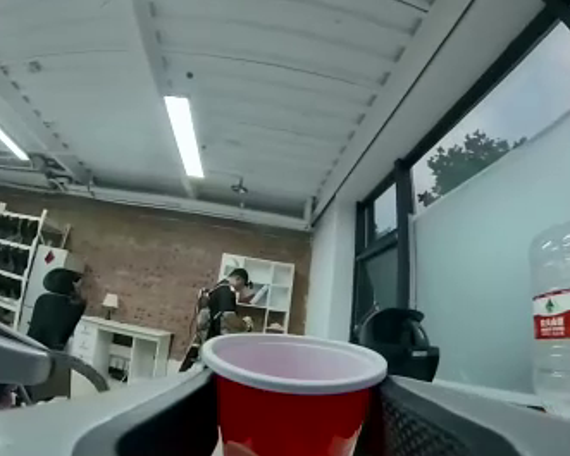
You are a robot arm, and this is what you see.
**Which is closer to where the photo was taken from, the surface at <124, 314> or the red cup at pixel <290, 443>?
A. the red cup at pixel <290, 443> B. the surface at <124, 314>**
A.

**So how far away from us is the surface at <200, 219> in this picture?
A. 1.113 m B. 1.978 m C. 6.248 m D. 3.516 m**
D.

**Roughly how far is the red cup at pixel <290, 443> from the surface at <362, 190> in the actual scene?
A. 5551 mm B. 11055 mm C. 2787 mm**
C.

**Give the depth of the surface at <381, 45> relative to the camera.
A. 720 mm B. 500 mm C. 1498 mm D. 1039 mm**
C.

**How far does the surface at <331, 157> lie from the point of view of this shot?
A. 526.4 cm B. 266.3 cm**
B.

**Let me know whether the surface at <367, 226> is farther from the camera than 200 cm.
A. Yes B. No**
A.

